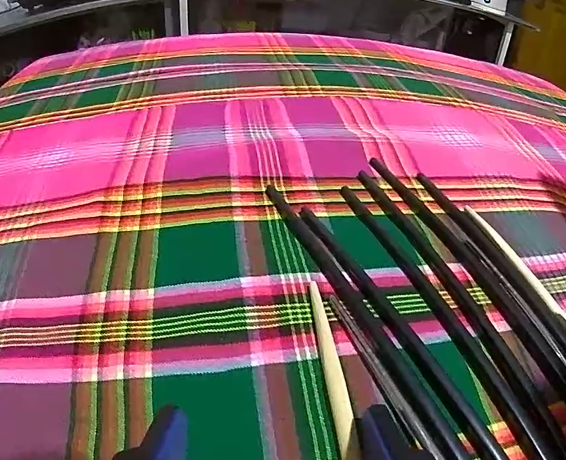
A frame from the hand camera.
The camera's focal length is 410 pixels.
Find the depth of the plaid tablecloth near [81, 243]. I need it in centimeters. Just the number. 17.2
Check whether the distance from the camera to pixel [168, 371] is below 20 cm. yep
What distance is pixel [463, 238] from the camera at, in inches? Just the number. 7.7
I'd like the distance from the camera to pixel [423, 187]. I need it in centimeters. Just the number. 22.5
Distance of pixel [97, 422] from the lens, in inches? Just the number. 4.4
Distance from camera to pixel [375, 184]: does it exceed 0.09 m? yep
